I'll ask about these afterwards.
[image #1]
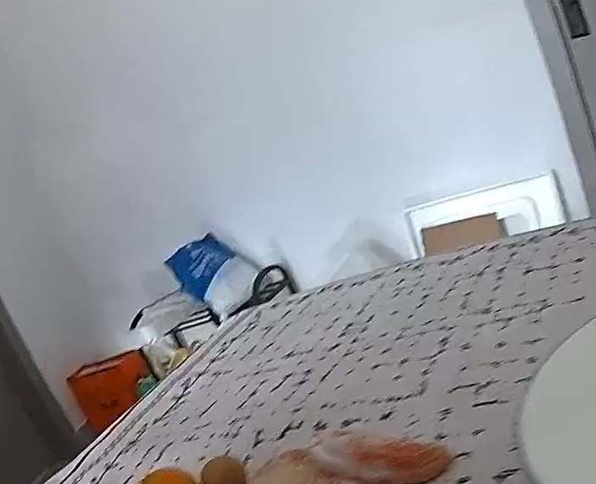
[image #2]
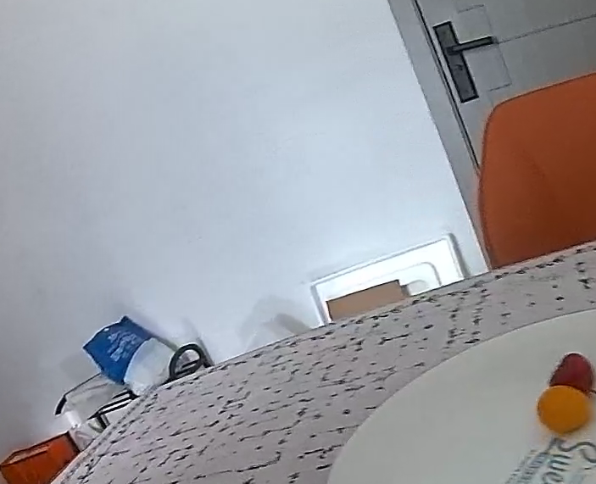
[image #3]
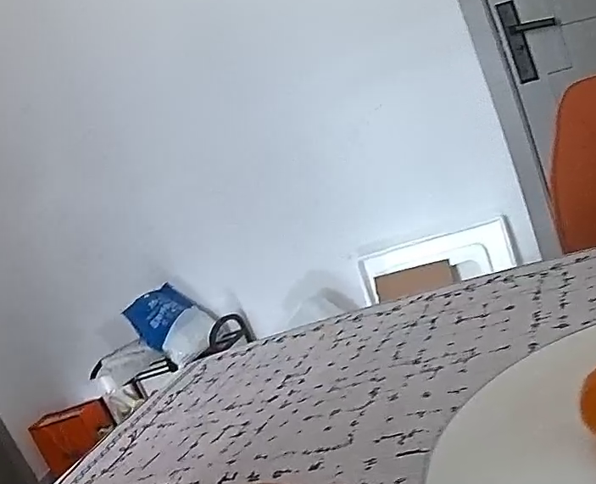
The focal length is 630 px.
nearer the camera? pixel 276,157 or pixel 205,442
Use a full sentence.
Of pixel 276,157 and pixel 205,442, the lower depth value goes to pixel 205,442.
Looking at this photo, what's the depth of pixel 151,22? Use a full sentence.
The range from the camera to pixel 151,22 is 200.8 cm.
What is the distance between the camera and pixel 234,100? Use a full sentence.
Pixel 234,100 lies at roughly 197.0 cm from the camera.
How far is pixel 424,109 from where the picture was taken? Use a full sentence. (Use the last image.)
The camera is separated from pixel 424,109 by 175.1 cm.
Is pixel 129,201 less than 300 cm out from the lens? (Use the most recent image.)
Yes
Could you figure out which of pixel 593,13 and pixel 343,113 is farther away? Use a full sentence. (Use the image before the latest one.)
Comparing how far pixel 593,13 and pixel 343,113 are from the camera, the farther is pixel 343,113.
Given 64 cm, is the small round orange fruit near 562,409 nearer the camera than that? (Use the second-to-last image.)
Yes
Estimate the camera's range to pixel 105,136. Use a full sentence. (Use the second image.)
Along the camera's viewing axis, pixel 105,136 is 209.6 cm out.
